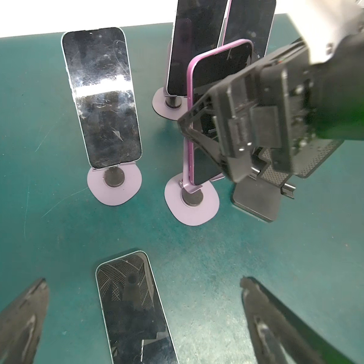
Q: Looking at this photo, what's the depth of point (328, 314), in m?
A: 0.309
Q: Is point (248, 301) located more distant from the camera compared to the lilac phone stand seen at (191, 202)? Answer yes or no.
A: No.
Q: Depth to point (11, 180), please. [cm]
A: 27.5
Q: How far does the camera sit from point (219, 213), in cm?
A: 33.3
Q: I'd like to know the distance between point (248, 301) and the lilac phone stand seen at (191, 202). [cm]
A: 22.6
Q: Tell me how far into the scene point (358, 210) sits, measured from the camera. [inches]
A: 15.4
